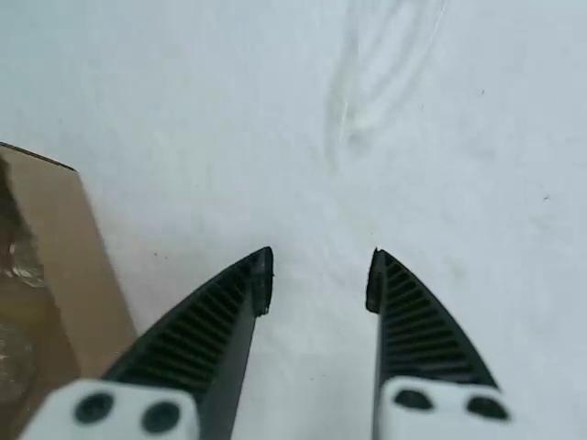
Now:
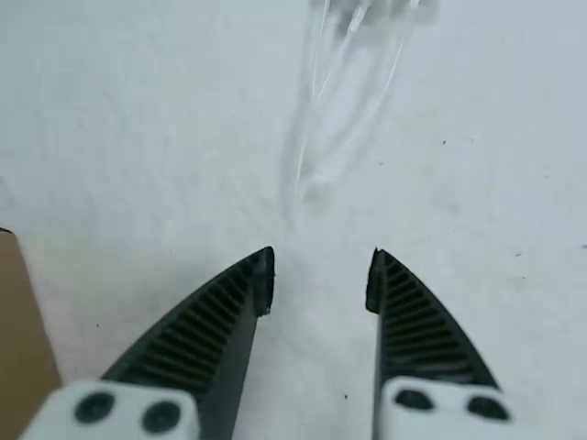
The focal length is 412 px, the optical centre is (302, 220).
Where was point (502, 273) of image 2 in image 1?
[531, 215]
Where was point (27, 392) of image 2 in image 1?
[106, 311]
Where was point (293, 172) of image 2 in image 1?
[337, 117]
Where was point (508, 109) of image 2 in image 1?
[549, 56]
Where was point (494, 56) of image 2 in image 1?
out of view
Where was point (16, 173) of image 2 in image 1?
[72, 114]
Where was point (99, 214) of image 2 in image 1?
[155, 155]
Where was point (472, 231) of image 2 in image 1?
[506, 175]
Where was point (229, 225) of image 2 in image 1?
[277, 166]
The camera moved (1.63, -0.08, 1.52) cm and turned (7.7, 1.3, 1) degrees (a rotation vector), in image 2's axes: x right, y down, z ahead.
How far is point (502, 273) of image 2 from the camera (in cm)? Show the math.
Same point in image 1: (531, 215)
Lens distortion: small
Without the rotation = (531, 215) rotated by (-7.7, -1.3, -1) degrees = (521, 266)
Disparity in x = 521 - 502 = 19 px
Pixels from centre = 521 - 302 = 219 px
Depth = (focal length * move right - pixels from centre * move ahead) / disparity = (412 * 1.63 - 219 * 1.52) / 19 = (671.56 - 332.88) / 19 = 338.68 / 19 = 17.8 cm
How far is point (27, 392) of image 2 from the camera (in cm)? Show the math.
Same point in image 1: (106, 311)
Lens distortion: small
Without the rotation = (106, 311) rotated by (-7.7, -1.3, -1) degrees = (88, 376)
Disparity in x = 88 - 27 = 61 px
Pixels from centre = 88 - 302 = -214 px
Depth = (focal length * move right - pixels from centre * move ahead) / disparity = (412 * 1.63 - (-214) * 1.52) / 61 = (671.56 - (-325.28)) / 61 = 996.84 / 61 = 16.3 cm
